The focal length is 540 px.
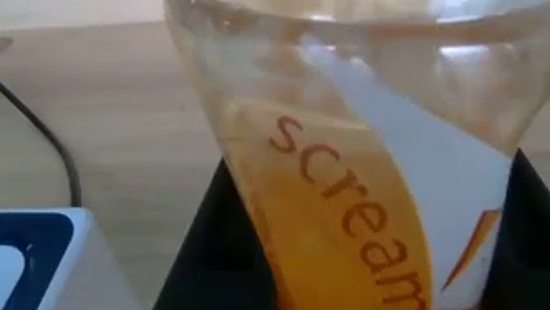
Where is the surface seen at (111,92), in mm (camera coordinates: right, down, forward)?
(-111, -44, 385)

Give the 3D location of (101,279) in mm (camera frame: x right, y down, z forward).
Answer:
(-55, 40, 183)

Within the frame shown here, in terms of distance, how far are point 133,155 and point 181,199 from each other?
0.055 meters

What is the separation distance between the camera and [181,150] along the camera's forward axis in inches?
12.43

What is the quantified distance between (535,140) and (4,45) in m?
0.440

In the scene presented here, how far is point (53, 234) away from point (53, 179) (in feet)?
0.498

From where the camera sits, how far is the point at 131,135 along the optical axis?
0.336m

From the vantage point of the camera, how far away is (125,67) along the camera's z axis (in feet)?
1.356

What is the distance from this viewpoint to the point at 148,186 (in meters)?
0.294

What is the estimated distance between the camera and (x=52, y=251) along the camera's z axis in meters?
0.172

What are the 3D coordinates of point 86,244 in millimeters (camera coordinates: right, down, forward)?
(-57, 28, 175)

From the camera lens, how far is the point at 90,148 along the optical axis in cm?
33.3

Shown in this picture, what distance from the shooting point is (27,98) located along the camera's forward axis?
0.401 meters

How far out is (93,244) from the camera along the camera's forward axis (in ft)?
0.590

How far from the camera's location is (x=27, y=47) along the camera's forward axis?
18.76 inches
